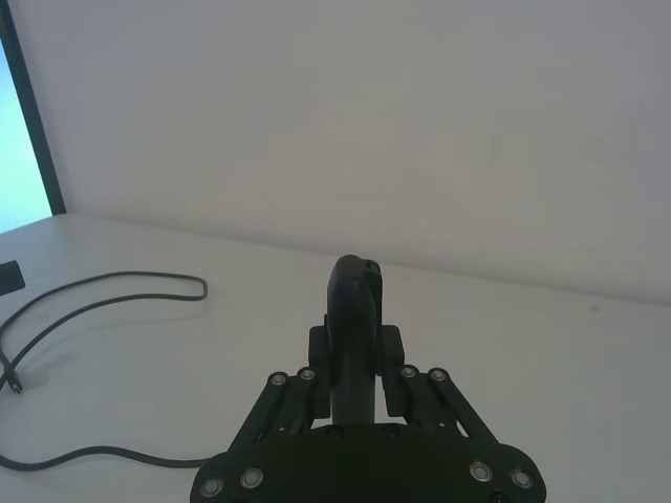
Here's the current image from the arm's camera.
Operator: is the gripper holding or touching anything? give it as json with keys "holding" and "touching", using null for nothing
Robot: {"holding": null, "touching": null}
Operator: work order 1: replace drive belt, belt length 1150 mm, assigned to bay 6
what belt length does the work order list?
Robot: 1150 mm
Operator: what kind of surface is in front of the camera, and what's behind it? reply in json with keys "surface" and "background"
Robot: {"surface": "plain white or light grey flat surface", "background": "plain pale wall"}
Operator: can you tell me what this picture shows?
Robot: a black robot gripper reaches over a pale, mostly bare surface with dark cable lying on the left, near a bright pale-blue panel with a dark edge.
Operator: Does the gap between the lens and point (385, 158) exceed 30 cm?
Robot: Yes
